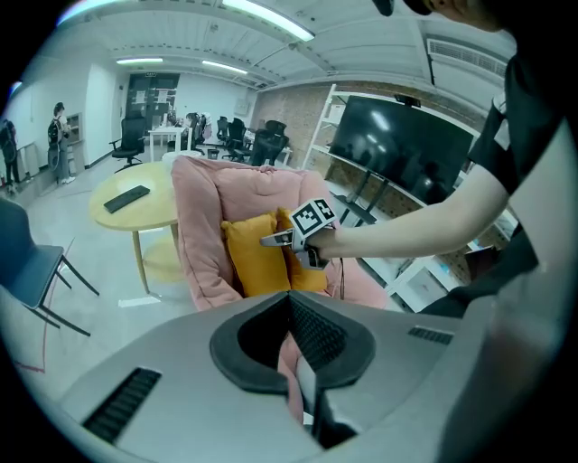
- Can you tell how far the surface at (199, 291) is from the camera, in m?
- Looks like 0.24 m.
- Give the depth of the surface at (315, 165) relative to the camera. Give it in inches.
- The surface at (315, 165) sits about 77 in away.
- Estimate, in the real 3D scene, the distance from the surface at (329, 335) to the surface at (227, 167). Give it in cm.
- About 47 cm apart.
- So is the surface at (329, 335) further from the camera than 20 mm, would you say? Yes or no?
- yes
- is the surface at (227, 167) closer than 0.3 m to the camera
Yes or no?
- no
